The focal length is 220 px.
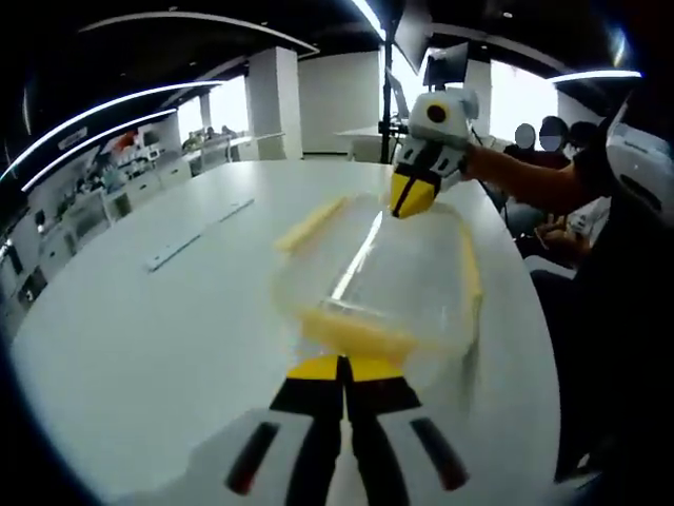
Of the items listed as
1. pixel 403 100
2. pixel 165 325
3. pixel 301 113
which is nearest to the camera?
pixel 165 325

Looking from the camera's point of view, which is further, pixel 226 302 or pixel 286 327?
pixel 226 302

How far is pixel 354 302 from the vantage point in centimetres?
23.1

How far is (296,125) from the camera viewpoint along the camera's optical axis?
4.14 m

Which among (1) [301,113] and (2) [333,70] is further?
(1) [301,113]

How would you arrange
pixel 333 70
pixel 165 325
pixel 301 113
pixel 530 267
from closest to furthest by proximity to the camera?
pixel 165 325 < pixel 530 267 < pixel 333 70 < pixel 301 113

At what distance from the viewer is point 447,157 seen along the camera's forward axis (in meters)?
0.22

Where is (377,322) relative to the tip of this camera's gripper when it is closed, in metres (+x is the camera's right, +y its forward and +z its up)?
(0.038, 0.083, -0.017)

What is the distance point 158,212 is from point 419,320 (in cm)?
74.6

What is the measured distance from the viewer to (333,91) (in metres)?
4.00

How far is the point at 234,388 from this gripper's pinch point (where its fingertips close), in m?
0.11

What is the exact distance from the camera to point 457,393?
13.7 centimetres

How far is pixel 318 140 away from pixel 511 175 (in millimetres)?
5175

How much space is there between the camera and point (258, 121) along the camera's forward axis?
3.82 m

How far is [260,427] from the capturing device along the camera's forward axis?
0.05 m

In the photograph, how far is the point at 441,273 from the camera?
0.26m

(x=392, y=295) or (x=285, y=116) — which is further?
(x=285, y=116)

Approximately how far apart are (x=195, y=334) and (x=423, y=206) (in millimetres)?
274

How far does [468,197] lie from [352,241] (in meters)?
0.38

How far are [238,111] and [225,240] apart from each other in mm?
5656

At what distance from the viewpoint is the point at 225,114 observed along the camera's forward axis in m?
4.28

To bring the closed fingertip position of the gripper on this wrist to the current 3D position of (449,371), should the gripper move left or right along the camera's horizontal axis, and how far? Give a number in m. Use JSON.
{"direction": "right", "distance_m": 0.097}

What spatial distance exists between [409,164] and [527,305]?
0.762 feet

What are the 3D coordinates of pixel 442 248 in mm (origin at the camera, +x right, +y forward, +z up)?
(152, 309, 6)

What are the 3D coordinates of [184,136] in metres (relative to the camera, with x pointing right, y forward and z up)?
(-4.559, 4.583, 3.375)

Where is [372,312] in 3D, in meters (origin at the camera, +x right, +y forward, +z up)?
(0.031, 0.218, -0.061)

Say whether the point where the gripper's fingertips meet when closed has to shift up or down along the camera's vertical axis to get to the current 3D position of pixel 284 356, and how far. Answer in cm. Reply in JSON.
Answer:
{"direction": "down", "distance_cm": 4.3}
